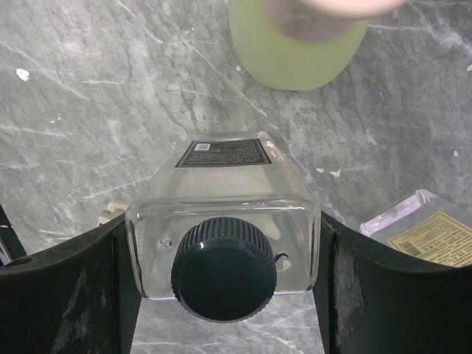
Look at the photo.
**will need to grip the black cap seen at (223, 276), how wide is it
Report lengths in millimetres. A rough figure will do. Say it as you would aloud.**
thirty-four millimetres

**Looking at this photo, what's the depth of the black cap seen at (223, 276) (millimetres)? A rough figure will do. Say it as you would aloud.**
ninety-five millimetres

